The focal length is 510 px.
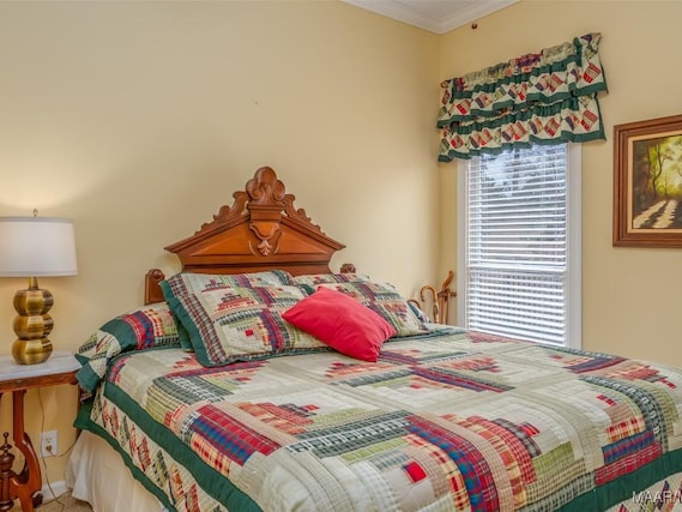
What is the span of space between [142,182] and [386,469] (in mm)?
2139

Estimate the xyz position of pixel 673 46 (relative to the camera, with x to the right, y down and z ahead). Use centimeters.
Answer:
(180, -114, 285)

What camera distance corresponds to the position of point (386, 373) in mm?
1998

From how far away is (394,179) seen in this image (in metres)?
3.86

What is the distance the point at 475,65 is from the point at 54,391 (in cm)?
345

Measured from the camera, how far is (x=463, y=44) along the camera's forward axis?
3935 mm

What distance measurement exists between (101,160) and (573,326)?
9.69 feet

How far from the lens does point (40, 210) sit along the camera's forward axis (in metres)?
2.44

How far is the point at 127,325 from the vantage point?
7.66 ft

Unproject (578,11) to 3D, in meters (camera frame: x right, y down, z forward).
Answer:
(1.47, -1.52, 3.23)

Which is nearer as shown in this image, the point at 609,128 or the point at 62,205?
the point at 62,205

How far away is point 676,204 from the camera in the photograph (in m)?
2.83

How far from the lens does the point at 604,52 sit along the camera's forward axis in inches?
123

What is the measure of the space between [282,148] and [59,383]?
1852 millimetres

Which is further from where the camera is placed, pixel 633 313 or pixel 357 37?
pixel 357 37

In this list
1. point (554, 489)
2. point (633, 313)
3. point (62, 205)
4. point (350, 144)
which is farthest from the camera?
point (350, 144)

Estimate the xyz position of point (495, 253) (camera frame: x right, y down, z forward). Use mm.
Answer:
(1128, -18, 3797)

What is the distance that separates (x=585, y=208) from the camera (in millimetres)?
3251

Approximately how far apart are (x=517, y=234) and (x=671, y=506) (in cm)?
216

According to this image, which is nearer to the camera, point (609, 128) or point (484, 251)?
point (609, 128)

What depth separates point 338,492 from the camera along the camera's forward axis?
1074 millimetres

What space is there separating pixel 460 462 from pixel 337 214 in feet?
8.02

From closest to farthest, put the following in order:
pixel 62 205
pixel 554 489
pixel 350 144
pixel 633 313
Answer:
pixel 554 489 → pixel 62 205 → pixel 633 313 → pixel 350 144
